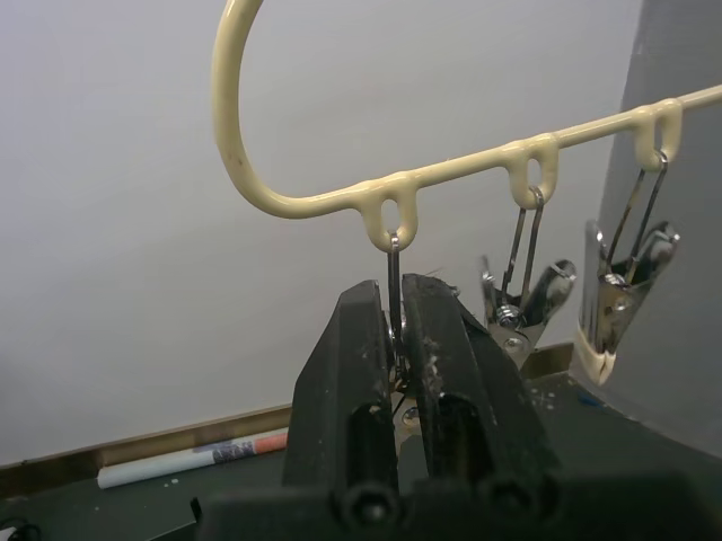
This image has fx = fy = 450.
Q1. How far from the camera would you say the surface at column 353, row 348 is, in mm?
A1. 75 mm

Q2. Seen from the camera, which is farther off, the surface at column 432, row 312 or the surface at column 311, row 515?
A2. The surface at column 432, row 312

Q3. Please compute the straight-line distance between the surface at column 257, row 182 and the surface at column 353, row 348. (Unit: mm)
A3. 40 mm

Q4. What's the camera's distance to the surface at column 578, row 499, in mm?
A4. 45 mm

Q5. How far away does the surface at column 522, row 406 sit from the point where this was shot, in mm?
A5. 65 mm

